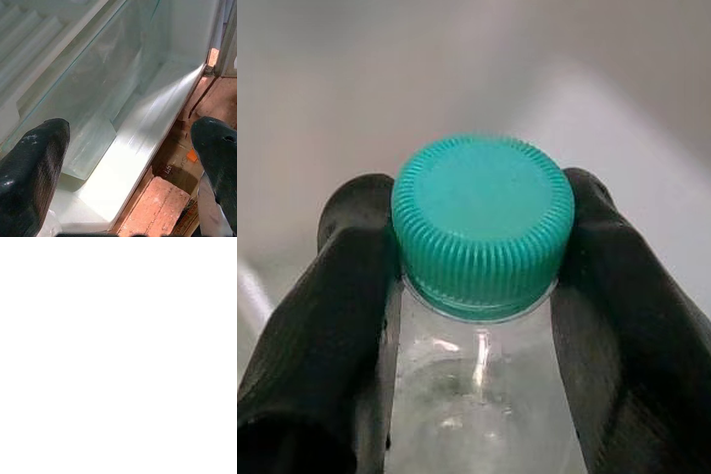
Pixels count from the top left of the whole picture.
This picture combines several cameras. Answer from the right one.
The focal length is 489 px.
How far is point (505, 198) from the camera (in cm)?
7.8
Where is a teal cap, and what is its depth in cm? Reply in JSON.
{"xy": [484, 221], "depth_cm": 7.5}
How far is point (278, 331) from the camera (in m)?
0.06
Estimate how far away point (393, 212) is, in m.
0.08
